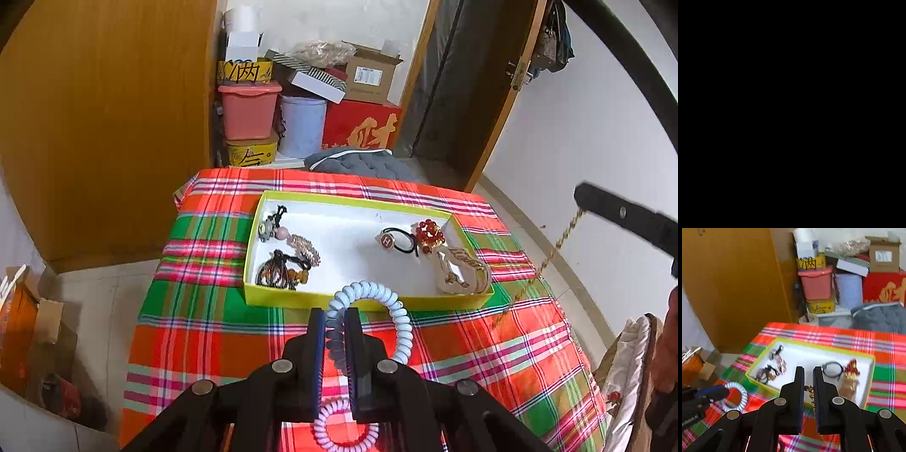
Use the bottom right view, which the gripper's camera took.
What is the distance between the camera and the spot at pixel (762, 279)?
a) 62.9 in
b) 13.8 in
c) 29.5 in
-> c
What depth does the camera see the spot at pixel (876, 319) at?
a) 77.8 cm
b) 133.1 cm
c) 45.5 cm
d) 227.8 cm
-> a
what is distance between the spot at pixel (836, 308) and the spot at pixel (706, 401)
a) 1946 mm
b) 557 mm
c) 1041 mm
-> c
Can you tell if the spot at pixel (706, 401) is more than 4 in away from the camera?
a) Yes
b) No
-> a
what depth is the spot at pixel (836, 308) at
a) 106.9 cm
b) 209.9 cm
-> a
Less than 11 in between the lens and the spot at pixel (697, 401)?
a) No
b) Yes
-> b
